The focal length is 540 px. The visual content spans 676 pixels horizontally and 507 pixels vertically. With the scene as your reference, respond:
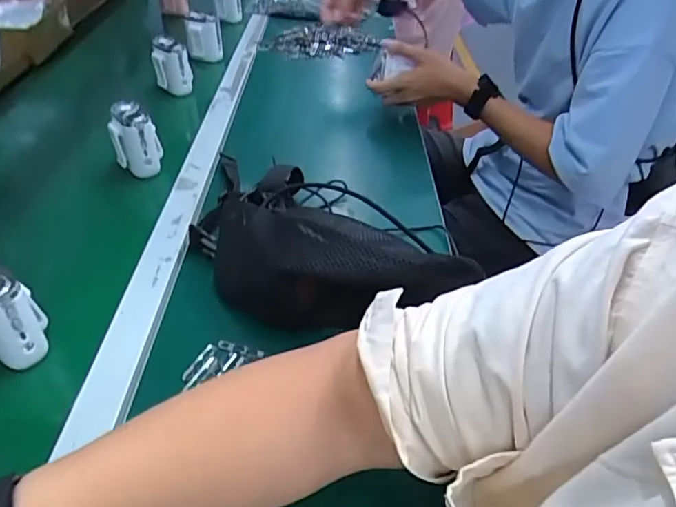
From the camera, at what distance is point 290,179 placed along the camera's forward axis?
2.059ft

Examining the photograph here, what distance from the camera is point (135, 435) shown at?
0.30 meters

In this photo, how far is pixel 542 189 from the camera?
876 millimetres

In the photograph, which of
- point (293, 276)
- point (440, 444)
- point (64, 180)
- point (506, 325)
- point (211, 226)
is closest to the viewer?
point (506, 325)

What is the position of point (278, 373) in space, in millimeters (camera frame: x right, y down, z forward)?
(-37, 74, 333)

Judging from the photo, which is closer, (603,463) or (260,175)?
(603,463)

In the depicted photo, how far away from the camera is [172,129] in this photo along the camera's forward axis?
947mm

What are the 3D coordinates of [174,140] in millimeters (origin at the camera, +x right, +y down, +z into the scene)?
(-287, -198, 945)

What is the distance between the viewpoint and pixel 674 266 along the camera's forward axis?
0.22 m

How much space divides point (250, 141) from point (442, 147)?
0.54 meters

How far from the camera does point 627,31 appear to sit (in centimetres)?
63.4

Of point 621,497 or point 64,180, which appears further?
point 64,180

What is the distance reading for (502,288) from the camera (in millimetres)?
285

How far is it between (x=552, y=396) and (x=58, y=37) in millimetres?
1221

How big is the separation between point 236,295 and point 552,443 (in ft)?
1.15

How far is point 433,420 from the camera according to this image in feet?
0.94

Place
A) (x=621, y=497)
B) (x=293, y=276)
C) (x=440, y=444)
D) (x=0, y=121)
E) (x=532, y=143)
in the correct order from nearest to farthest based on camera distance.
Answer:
(x=621, y=497) → (x=440, y=444) → (x=293, y=276) → (x=532, y=143) → (x=0, y=121)

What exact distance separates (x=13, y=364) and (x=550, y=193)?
0.77 m

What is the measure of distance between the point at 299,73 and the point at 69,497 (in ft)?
3.35

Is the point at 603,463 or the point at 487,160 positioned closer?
the point at 603,463

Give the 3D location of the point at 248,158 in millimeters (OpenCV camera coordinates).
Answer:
(-236, -250, 1419)

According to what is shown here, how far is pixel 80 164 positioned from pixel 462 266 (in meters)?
0.98

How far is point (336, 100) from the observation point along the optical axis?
3.540 ft
